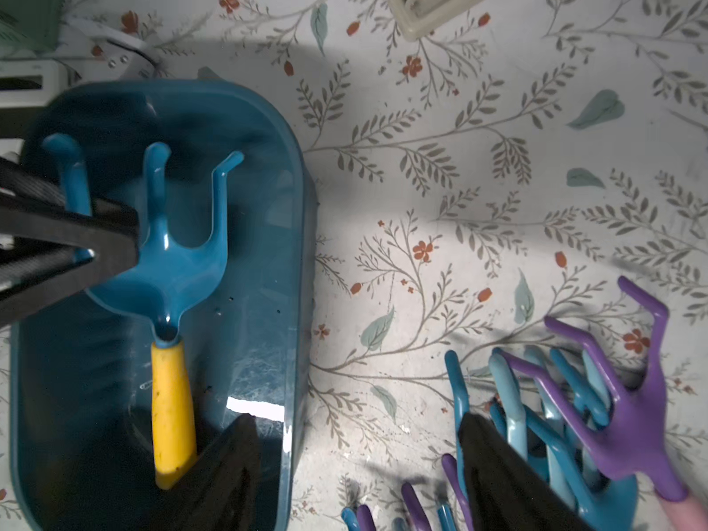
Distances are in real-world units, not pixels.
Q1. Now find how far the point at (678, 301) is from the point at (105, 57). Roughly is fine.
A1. 43 cm

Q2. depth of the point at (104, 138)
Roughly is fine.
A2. 20 cm

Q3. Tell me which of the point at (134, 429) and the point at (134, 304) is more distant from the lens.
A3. The point at (134, 429)

